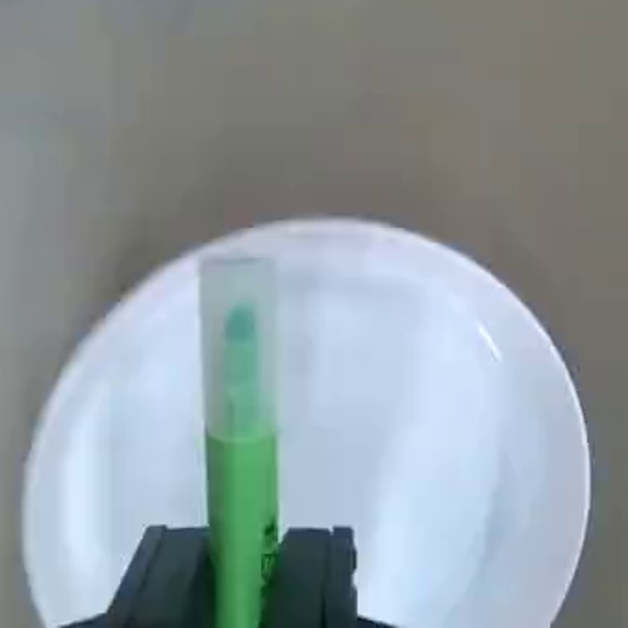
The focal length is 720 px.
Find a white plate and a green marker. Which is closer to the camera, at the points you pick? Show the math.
White plate: pixel (434, 438), depth ≈ 24.3 cm
Green marker: pixel (249, 534), depth ≈ 13.3 cm
Depths: 13.3 < 24.3
Answer: green marker
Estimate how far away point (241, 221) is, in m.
0.230
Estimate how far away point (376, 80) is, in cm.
23.2
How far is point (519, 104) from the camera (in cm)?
24.1
